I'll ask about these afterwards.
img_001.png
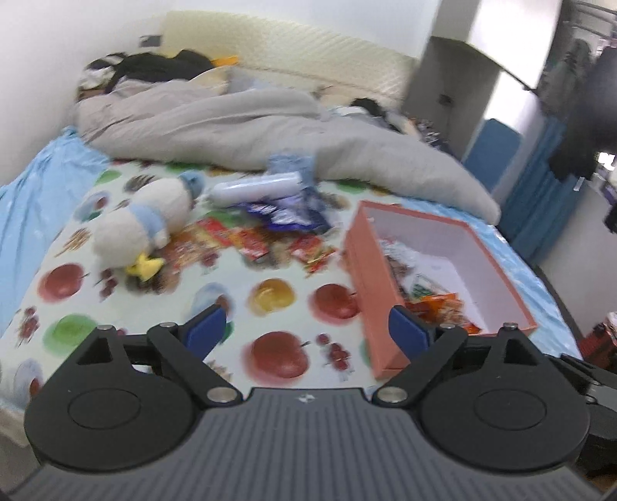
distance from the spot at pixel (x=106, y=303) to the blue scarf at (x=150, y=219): 6.3 inches.
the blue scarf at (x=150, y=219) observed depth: 16.9 inches.
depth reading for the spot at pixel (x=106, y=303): 14.8 inches.
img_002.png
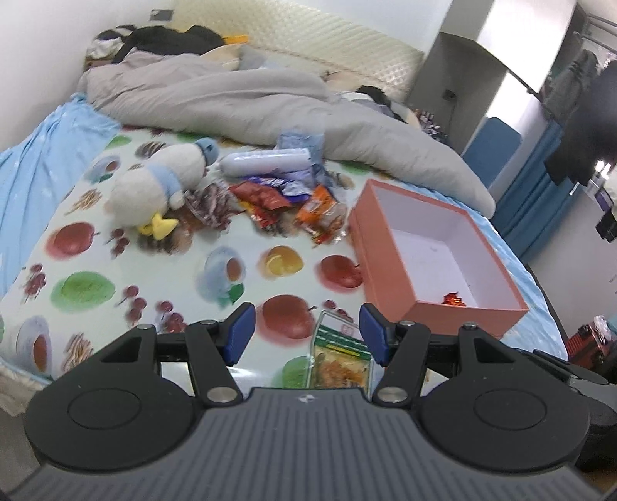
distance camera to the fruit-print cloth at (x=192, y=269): 17.4 inches.
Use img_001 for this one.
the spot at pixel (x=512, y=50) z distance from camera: 49.5 inches.
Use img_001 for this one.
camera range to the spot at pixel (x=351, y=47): 65.5 inches.
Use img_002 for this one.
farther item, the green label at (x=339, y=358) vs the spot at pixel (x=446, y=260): The spot at pixel (x=446, y=260).
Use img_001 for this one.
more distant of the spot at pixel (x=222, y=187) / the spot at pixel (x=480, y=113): The spot at pixel (x=480, y=113).
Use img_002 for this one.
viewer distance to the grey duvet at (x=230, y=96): 29.9 inches.
